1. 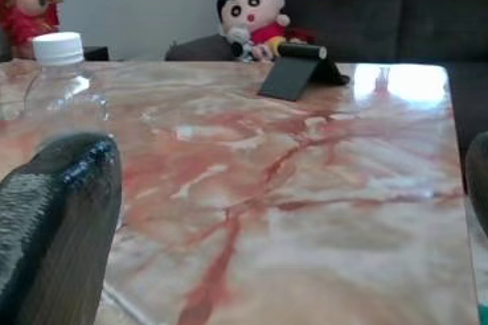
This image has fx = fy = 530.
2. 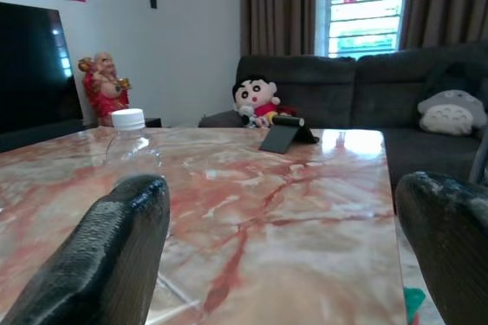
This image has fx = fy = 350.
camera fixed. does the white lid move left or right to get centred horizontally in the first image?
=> Right.
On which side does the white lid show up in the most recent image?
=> Left.
